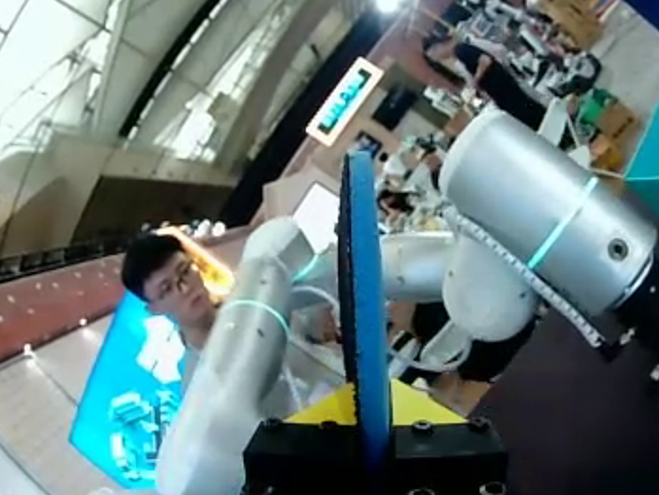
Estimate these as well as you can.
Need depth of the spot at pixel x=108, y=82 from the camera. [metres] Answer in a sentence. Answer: The depth is 4.53 meters.
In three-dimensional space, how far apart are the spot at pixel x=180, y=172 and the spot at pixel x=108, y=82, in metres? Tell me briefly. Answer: Looks like 2.41 meters.
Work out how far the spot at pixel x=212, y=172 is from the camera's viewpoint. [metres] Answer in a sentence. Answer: I'd estimate 7.46 meters.
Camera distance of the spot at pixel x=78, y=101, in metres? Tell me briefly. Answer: About 4.25 meters.
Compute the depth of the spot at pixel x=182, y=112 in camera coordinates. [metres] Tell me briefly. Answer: About 6.10 meters.
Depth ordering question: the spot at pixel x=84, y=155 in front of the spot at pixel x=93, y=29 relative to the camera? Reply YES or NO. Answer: NO
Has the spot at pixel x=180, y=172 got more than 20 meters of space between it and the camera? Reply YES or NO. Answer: NO
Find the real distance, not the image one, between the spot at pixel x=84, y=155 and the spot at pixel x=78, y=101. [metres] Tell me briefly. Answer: Estimated: 0.79 meters.
